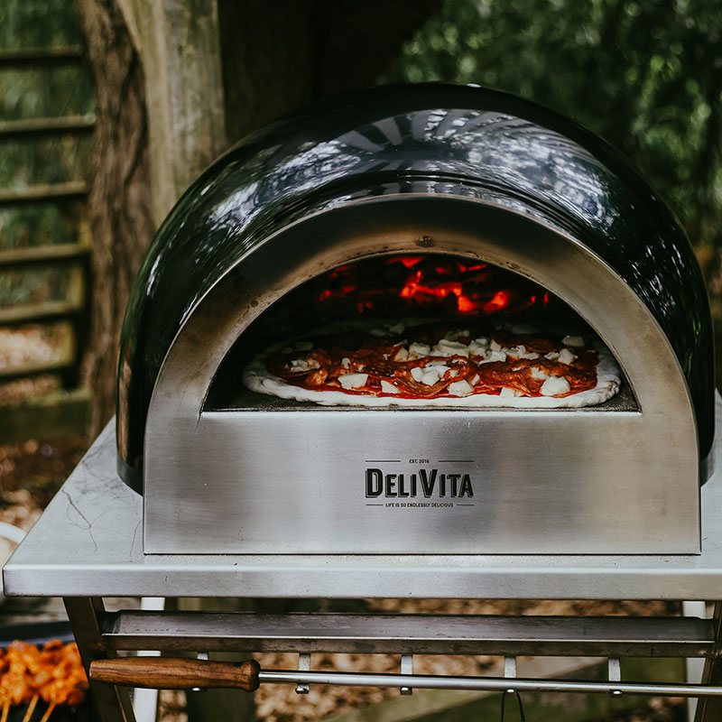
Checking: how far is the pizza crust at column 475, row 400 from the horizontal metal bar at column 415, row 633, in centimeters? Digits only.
22.2
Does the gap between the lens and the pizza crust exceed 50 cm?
Yes.
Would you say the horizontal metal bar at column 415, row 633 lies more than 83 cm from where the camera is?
Yes.
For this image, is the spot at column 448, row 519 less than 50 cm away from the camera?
No.
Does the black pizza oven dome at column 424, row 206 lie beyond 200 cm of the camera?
No.
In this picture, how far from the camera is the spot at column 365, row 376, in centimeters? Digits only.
122.7
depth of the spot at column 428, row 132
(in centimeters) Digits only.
119.5
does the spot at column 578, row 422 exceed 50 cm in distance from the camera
Yes.
